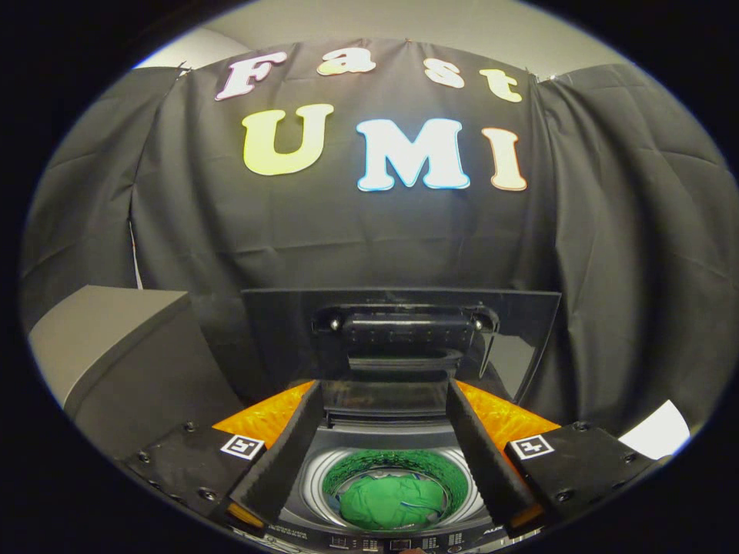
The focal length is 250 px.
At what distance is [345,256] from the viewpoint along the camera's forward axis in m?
0.798

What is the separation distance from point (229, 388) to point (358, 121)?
2.948 feet

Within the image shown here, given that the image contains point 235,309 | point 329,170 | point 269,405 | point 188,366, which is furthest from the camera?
point 235,309

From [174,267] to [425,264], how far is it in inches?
35.69

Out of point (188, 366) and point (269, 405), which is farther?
point (188, 366)

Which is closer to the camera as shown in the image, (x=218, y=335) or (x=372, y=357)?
(x=372, y=357)

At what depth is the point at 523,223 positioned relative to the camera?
31.03 inches

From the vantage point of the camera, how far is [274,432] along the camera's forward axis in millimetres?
82

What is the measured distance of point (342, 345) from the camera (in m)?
0.254

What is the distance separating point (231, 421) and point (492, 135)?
1.031m

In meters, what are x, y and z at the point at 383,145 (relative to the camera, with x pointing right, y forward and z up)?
(0.037, 0.714, 0.489)

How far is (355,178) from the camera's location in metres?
0.745

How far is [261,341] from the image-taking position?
10.15 inches

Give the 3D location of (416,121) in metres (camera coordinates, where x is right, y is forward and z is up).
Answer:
(0.146, 0.690, 0.608)

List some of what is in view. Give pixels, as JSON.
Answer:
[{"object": "grey box-like cabinet", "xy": [123, 354]}, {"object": "green garment", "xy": [392, 500]}, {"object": "top-loading washing machine", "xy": [384, 438]}]

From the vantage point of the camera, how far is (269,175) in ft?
2.390

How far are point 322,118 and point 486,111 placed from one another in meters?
0.608

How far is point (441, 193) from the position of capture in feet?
2.462
